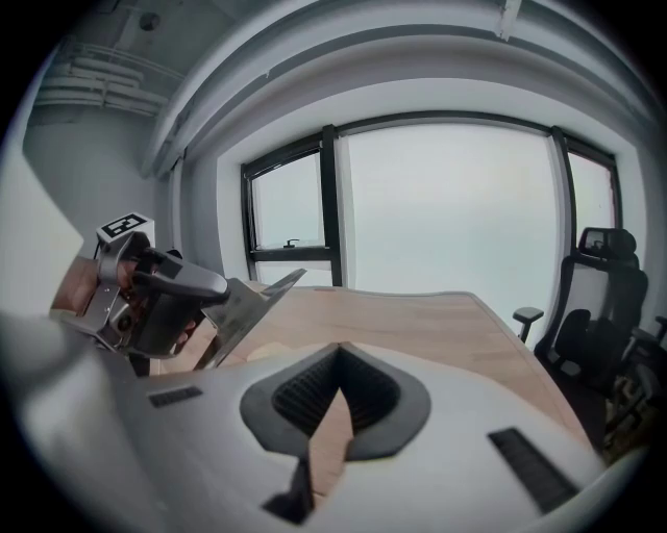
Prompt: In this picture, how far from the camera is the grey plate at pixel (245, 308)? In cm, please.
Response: 15.5 cm.

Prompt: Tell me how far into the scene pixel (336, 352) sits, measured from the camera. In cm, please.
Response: 9.7 cm.

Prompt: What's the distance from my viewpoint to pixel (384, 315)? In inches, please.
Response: 18.9 in.

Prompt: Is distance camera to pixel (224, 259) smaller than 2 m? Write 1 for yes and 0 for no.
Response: 1

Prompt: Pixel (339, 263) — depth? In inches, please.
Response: 40.8 in.

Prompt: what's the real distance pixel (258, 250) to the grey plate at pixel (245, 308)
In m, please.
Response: 1.357 m.

